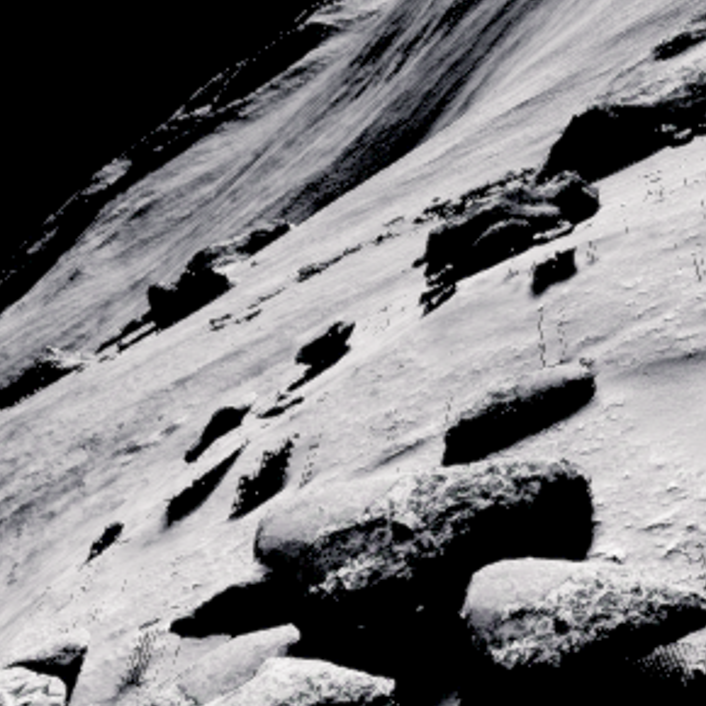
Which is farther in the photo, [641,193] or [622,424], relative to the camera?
[641,193]

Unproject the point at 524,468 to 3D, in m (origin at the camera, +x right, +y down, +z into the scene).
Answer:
(0.94, 0.64, 4.11)

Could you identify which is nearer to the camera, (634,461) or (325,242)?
(634,461)

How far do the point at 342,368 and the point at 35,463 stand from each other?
68.2 feet

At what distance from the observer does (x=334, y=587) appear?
3892 mm

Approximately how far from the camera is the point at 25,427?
39.3m

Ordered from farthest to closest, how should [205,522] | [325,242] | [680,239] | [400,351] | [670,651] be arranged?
[325,242] > [400,351] > [205,522] > [680,239] > [670,651]

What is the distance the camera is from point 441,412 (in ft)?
22.6

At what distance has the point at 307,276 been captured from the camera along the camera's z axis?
34437 mm

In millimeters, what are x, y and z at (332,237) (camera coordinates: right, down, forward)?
(-934, -6627, 47727)

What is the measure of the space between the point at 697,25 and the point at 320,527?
38.6 meters

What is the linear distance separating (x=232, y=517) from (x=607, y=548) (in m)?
4.59

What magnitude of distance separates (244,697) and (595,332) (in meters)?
4.53

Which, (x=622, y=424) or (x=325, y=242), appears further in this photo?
(x=325, y=242)

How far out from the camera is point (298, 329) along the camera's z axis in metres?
21.3

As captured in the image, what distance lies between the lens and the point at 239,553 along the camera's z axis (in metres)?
5.95

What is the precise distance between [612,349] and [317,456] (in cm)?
321

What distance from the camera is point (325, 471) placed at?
23.9ft

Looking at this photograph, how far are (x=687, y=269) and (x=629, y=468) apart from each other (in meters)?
3.10

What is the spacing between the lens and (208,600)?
4319 mm

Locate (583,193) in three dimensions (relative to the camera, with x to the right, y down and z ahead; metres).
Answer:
(3.69, -2.49, 12.25)

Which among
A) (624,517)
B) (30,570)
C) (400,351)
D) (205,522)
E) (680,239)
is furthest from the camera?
(30,570)

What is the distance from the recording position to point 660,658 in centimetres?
290
